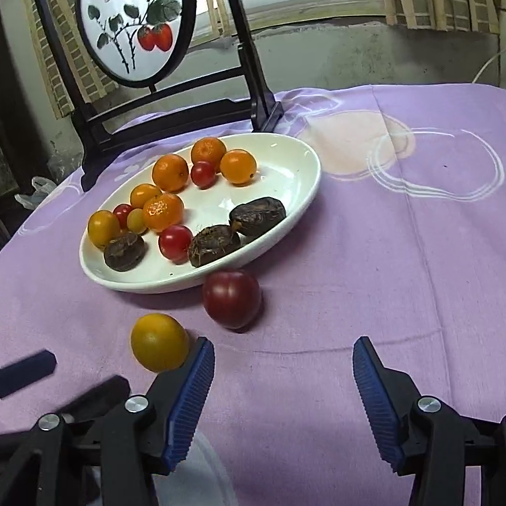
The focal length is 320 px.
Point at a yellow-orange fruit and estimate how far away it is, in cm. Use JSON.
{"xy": [159, 341], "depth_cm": 17.5}
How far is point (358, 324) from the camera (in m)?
0.19
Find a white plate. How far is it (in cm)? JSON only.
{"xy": [283, 157], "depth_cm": 33.3}
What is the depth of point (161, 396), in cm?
8.3
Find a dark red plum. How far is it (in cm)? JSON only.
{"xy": [231, 298], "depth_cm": 19.1}
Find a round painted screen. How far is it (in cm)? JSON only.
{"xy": [135, 39], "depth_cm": 34.8}
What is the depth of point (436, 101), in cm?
38.1
